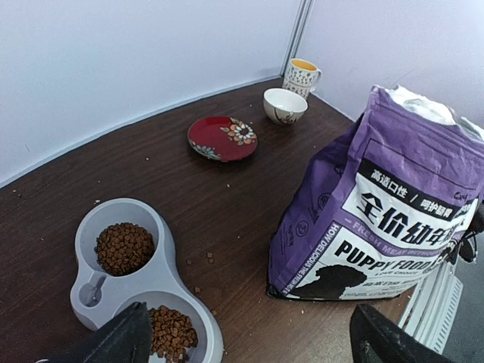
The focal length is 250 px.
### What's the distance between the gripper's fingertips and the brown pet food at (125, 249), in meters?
My estimate: 0.310 m.

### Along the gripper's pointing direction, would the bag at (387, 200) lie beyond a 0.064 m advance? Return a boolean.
True

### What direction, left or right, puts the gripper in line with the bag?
I'm going with right.

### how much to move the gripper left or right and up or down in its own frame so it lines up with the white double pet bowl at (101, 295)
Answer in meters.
It's 0.192 m left and 0.149 m down.

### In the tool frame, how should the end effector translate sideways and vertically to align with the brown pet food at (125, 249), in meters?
It's 0.186 m left and 0.134 m down in the gripper's frame.

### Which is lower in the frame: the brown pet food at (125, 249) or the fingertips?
In the frame, the fingertips appear lower than the brown pet food at (125, 249).

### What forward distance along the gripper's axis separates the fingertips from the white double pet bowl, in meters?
0.126 m ahead.

